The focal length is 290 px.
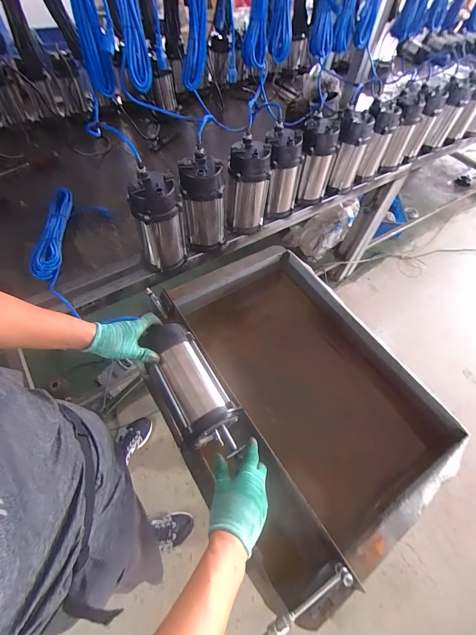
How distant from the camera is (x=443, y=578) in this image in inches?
44.12

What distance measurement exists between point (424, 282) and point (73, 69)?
2140mm

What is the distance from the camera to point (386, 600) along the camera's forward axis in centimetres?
109.0

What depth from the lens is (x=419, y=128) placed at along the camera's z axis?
3.668ft

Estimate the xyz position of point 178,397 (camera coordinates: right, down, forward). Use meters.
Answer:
(-0.119, 0.159, 0.586)

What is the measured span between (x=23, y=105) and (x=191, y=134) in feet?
2.07

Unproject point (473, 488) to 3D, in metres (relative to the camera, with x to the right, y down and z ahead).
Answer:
(1.065, 0.771, 1.326)

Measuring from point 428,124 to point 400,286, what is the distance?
1.02m

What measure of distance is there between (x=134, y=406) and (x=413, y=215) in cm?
244.1

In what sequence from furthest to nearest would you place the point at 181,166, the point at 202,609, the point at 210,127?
1. the point at 210,127
2. the point at 181,166
3. the point at 202,609

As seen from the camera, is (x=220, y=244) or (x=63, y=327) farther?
(x=220, y=244)

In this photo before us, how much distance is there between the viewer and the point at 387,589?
1110mm

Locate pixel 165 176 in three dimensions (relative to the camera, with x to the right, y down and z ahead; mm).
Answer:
(-174, -340, 708)

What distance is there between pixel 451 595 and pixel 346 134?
66.97 inches

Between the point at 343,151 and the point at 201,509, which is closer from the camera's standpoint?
the point at 343,151

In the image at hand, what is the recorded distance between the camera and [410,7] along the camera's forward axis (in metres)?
1.08

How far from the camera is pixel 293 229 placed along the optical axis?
78.97 inches

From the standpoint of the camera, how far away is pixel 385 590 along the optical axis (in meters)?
1.11

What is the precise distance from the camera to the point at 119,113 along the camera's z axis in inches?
48.97

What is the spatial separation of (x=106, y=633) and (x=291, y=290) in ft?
4.43

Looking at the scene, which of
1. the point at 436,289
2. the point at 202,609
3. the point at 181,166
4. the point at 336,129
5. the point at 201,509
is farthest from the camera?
the point at 436,289

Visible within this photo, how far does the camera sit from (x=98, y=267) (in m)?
0.87

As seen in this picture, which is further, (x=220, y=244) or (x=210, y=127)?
(x=210, y=127)
